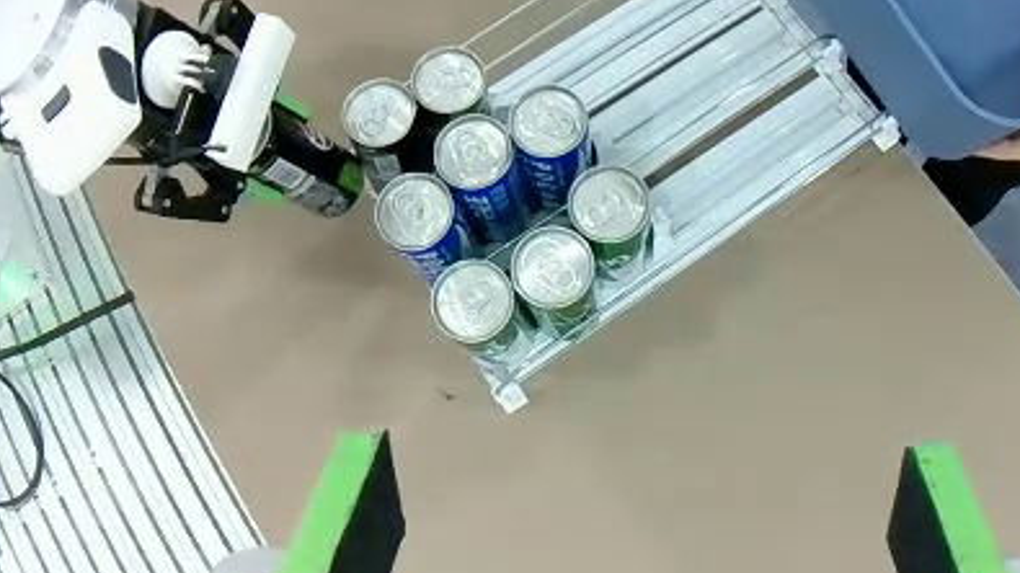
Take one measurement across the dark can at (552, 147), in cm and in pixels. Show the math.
Physical span ~ 4.8 cm
Opposite edges: (516, 152), (591, 143)
Span in pixels = sqrt((591 - 516)**2 + (152 - 143)**2) = 76 px
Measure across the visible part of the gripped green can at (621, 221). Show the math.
Physical span ~ 5.0 cm
Opposite edges: (571, 221), (652, 221)
Span in pixels = 652 - 571 = 81 px
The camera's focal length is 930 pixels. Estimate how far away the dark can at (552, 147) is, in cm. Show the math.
Distance from the camera = focal length * physical span / span in pixels = 930 * 4.8 / 76 = 58.7 cm
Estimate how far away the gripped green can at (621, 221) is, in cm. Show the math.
Distance from the camera = focal length * physical span / span in pixels = 930 * 5.0 / 81 = 57.4 cm
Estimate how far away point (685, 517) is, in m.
0.654
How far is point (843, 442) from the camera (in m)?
0.669
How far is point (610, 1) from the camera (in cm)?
77.9
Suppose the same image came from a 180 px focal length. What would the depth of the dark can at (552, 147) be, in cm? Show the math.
Distance from the camera = focal length * physical span / span in pixels = 180 * 4.8 / 76 = 11.4 cm
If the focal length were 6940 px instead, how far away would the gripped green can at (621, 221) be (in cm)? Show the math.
Distance from the camera = focal length * physical span / span in pixels = 6940 * 5.0 / 81 = 428.4 cm
